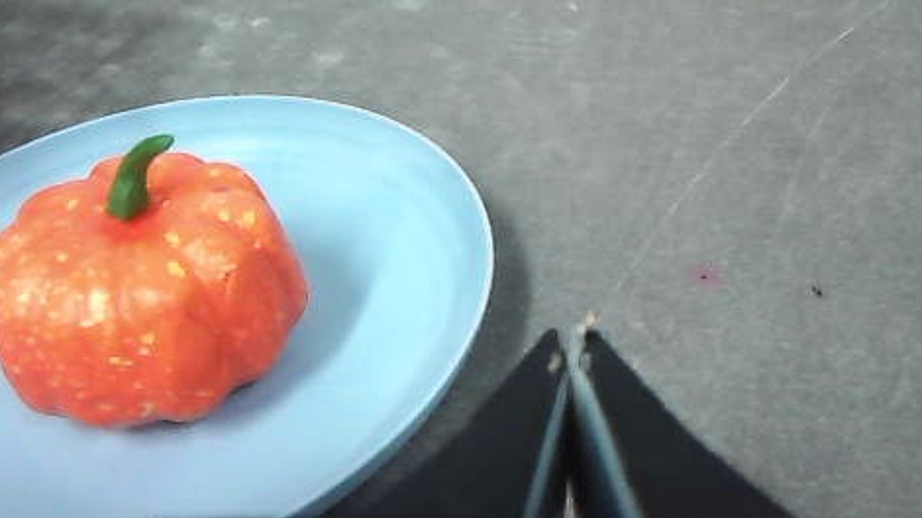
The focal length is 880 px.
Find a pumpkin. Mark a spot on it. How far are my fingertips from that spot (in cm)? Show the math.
Where the fingertips would meet: at (570, 352), depth ≈ 13.4 cm
Pumpkin: at (148, 283), depth ≈ 22.0 cm
Ahead = object depth - fingertip depth = 22.0 - 13.4 = 8.6 cm
Right of the fingertips ≈ -10.5 cm
Down from the fingertips ≈ -0.1 cm
Straight-line distance = √(ahead² + right² + down²) = √(8.6² + (-10.5)² + (-0.1)²) = 13.6 cm
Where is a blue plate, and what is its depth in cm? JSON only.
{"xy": [383, 214], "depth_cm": 31.4}
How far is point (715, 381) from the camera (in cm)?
26.2
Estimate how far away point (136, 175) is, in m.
0.23
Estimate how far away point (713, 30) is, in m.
0.43
